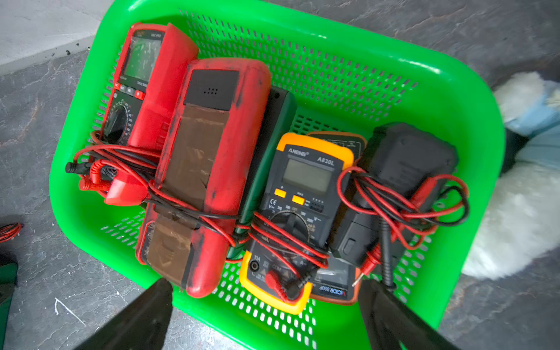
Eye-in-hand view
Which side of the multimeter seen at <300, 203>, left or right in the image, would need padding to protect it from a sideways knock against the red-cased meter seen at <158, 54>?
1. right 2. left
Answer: 2
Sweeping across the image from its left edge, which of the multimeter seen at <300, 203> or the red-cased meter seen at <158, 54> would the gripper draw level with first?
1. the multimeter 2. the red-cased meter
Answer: 2
